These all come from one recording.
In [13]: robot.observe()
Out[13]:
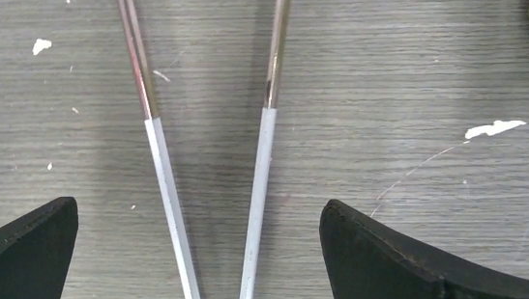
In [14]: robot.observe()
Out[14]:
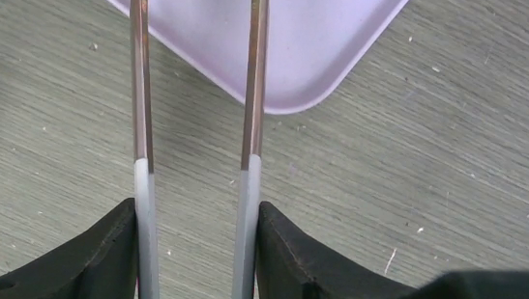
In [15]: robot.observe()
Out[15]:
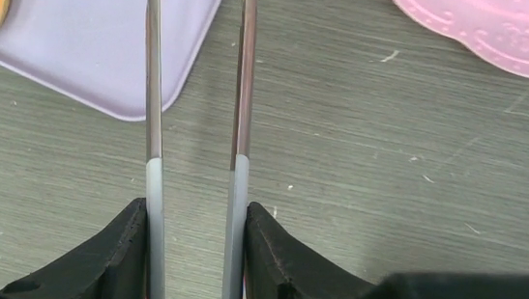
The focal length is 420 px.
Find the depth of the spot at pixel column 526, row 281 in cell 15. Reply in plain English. Seen from the camera, the spot at pixel column 526, row 281 in cell 15 lies at a depth of 37 mm.
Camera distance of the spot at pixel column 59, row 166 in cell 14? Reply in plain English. The camera sees the spot at pixel column 59, row 166 in cell 14 at a depth of 218 mm.
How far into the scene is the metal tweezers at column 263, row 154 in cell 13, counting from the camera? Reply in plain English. The metal tweezers at column 263, row 154 in cell 13 lies at roughly 218 mm from the camera.
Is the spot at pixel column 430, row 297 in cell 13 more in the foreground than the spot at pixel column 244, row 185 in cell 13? Yes.
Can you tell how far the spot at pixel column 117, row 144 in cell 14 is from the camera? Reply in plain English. The distance between the lens and the spot at pixel column 117, row 144 in cell 14 is 220 mm.
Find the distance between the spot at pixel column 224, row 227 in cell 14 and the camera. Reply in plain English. The z-distance from the camera to the spot at pixel column 224, row 227 in cell 14 is 239 mm.
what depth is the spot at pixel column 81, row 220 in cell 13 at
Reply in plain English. The spot at pixel column 81, row 220 in cell 13 appears at a camera distance of 212 mm.
